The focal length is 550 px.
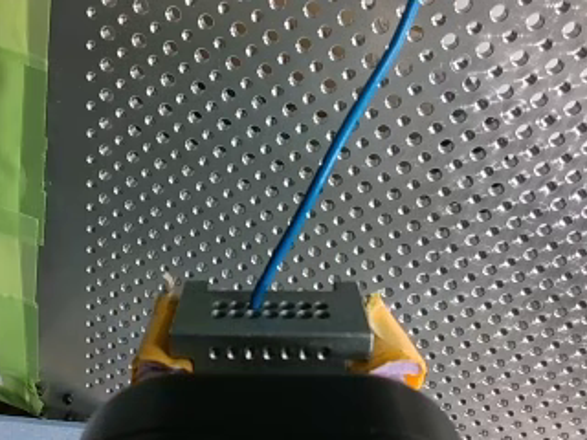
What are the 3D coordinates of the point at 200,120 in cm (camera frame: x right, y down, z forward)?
(-6.1, -6.6, 36.3)

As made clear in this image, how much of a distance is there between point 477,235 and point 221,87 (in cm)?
19.8

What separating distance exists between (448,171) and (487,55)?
73 millimetres

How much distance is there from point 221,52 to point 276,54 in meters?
0.034

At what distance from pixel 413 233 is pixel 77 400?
366 mm

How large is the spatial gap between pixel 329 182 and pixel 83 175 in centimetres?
17.8

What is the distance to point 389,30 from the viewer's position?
1.058ft

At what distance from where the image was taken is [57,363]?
0.504m

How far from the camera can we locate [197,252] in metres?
0.418

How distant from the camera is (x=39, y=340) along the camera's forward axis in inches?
19.28

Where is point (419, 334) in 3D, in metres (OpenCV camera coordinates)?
(0.097, 0.089, 0.433)

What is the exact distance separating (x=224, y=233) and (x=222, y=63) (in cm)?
12.5

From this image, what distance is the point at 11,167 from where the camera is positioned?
15.72 inches

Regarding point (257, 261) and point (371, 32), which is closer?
point (371, 32)

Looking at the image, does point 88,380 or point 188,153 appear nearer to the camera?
point 188,153

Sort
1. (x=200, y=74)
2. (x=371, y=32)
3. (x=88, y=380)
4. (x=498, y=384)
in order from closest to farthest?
1. (x=371, y=32)
2. (x=200, y=74)
3. (x=498, y=384)
4. (x=88, y=380)

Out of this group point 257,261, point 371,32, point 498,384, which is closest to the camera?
point 371,32

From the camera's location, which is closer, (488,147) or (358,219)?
(488,147)

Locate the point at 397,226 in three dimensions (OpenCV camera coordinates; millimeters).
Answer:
(72, 5, 387)

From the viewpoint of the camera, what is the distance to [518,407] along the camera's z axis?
460 mm

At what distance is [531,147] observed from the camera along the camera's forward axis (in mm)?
350

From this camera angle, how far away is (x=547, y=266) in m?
0.390

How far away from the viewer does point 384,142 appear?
356 millimetres
